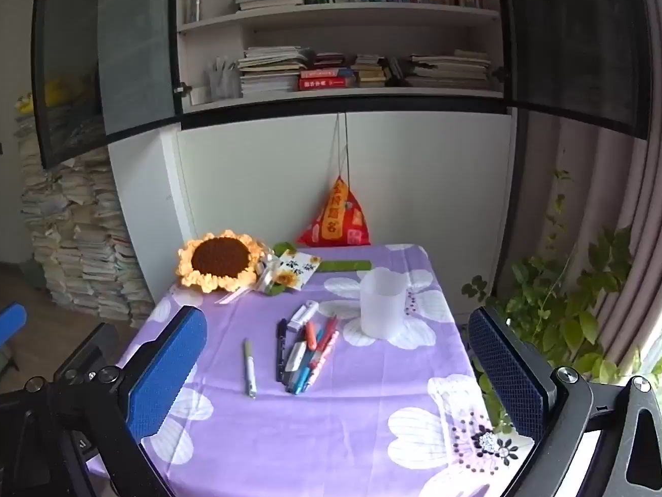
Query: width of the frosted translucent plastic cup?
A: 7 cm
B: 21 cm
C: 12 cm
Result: A
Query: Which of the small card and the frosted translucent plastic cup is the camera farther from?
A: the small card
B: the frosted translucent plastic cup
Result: A
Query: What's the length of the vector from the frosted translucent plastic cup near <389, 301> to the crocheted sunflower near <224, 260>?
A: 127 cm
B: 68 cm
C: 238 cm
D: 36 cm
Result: D
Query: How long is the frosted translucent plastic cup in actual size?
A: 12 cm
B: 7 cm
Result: A
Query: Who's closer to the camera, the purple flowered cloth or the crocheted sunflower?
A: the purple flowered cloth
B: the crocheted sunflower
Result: A
